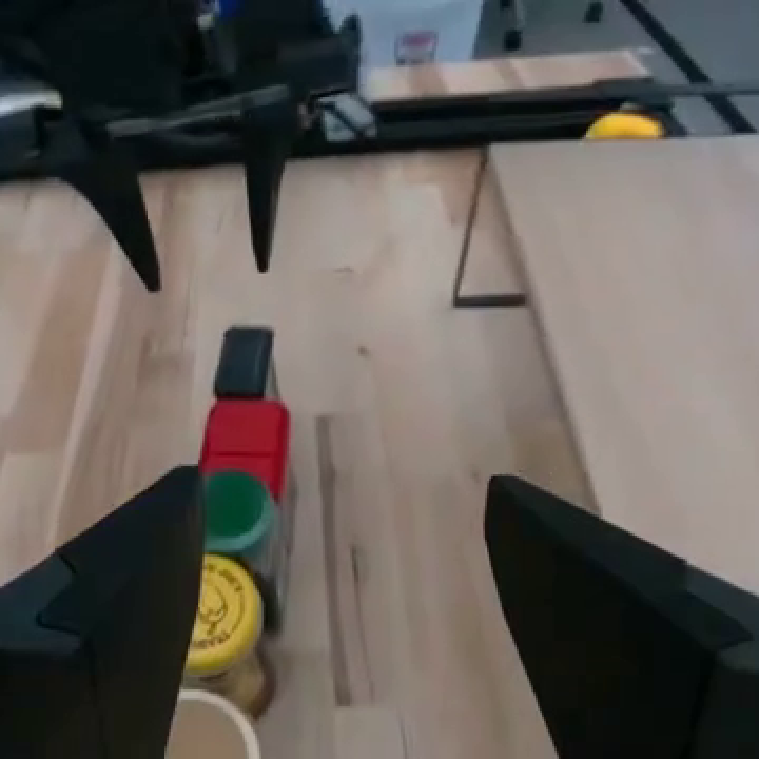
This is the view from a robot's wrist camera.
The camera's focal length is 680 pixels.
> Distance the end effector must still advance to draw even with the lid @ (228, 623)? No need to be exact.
Depth-wise, along the approach, the lid @ (228, 623) lies in front of the fingers by 14 cm.
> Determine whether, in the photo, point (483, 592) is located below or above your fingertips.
In the photo, point (483, 592) is below the fingertips.
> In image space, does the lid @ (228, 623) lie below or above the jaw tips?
The lid @ (228, 623) appears below the jaw tips in the picture.
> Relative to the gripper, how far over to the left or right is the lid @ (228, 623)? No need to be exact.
Lining my fingers up with the lid @ (228, 623) takes a sideways move of 3 cm to the left.
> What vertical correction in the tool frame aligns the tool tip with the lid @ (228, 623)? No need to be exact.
Relative to where the jaws point in the wrist view, the lid @ (228, 623) is 14 cm down.
